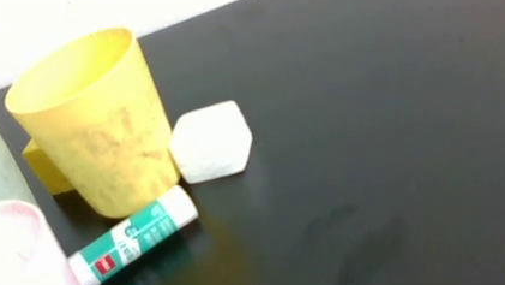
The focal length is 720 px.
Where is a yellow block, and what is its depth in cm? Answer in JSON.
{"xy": [55, 184], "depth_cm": 44.4}
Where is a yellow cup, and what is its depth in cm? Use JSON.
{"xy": [86, 102], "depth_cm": 34.2}
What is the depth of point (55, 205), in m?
0.442
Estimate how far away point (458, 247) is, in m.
0.281
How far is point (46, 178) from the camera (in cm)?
44.4
